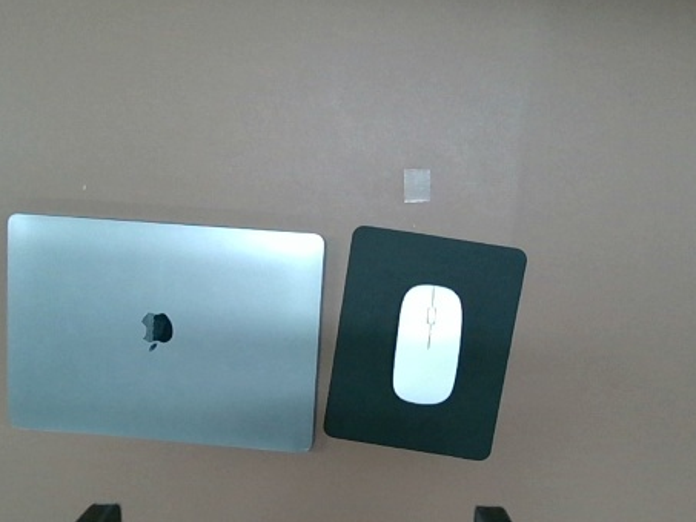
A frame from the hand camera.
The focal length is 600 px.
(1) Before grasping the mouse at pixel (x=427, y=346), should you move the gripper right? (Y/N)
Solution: Y
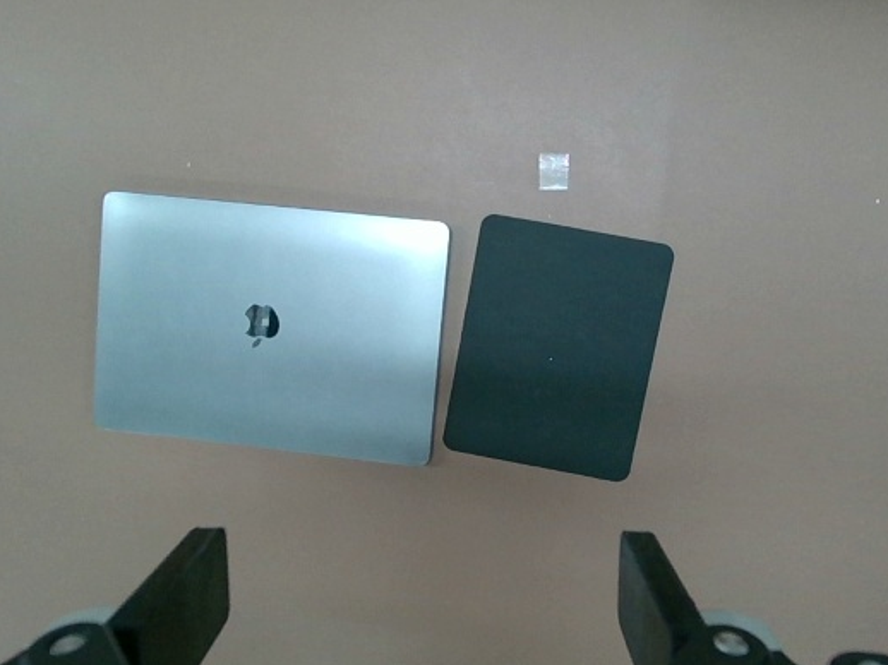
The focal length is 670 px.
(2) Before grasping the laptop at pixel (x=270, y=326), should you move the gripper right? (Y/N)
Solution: N
